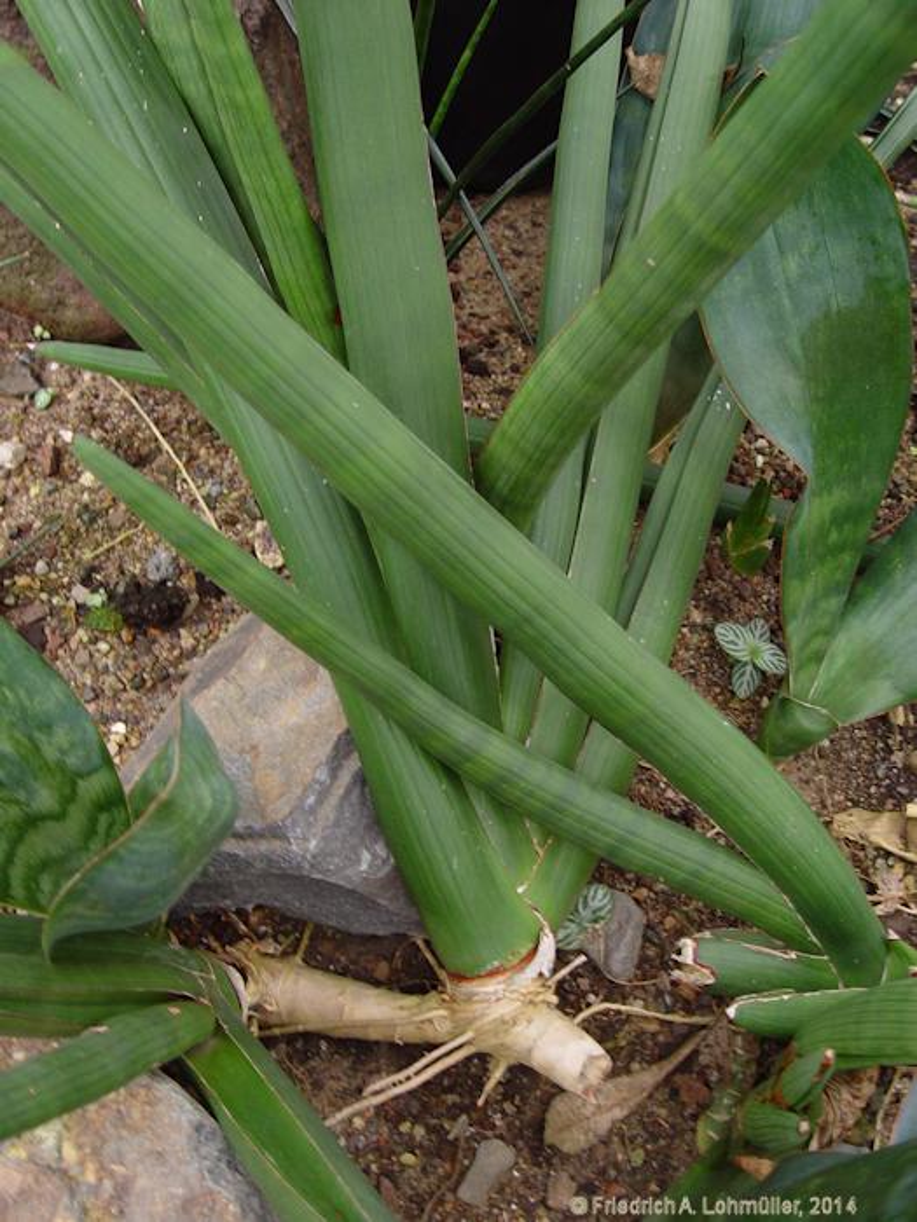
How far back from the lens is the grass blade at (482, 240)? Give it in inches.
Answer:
28.3
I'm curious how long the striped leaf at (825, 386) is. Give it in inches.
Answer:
8.5
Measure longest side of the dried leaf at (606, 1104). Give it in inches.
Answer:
3.0
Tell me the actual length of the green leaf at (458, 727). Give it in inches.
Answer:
11.8
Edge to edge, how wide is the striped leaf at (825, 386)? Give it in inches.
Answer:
2.5
